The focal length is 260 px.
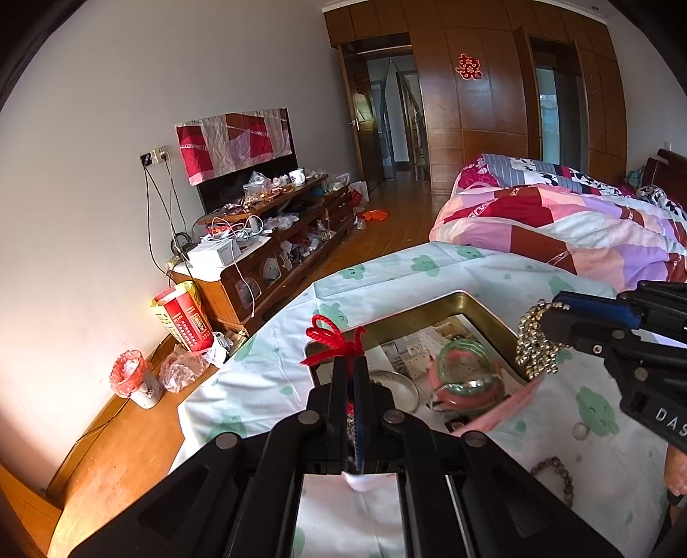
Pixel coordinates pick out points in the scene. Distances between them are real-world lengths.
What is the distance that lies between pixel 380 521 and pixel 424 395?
130 millimetres

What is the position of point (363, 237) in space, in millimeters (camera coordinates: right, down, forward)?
(140, -466, 2069)

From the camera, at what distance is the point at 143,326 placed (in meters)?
1.084

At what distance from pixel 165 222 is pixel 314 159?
153.8cm

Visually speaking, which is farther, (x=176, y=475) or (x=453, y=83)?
(x=453, y=83)

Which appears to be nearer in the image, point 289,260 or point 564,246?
point 564,246

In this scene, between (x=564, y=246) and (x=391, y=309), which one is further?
(x=564, y=246)

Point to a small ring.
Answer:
[581,430]

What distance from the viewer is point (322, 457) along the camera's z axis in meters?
0.065

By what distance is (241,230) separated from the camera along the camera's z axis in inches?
49.49

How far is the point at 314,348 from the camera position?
26.3 centimetres

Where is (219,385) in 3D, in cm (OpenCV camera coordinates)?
(-15.1, 10.6, 27.6)

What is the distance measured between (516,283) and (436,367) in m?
0.210

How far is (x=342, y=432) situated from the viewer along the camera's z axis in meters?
0.075

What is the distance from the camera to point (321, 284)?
42.1cm

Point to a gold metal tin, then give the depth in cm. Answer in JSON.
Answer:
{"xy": [485, 311], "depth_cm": 26.1}

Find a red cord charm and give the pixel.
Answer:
[333, 341]

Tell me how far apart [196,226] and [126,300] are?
0.584 meters

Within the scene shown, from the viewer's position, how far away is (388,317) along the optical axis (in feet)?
0.921

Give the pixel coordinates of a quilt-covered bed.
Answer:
[580,223]

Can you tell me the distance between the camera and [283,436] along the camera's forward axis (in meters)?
0.067

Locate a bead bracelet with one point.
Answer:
(558, 477)
